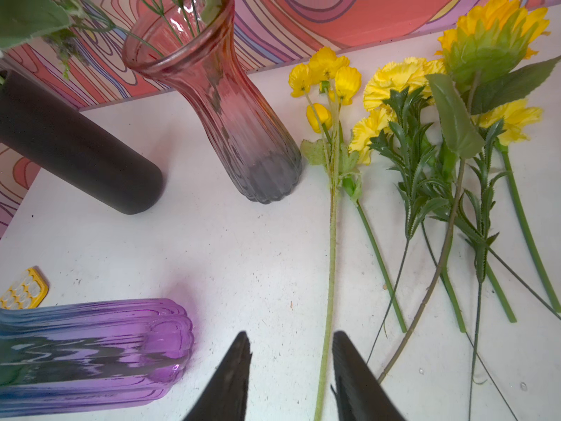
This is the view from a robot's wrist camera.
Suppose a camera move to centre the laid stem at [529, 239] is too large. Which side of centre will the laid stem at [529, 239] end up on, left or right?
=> left
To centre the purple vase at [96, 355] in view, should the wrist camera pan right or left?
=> left
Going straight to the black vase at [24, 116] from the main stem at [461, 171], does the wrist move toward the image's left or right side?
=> left
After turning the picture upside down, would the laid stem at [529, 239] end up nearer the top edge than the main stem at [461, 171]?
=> yes
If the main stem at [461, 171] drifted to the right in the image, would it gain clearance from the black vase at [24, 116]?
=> yes
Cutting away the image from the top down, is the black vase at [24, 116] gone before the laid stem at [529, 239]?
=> yes
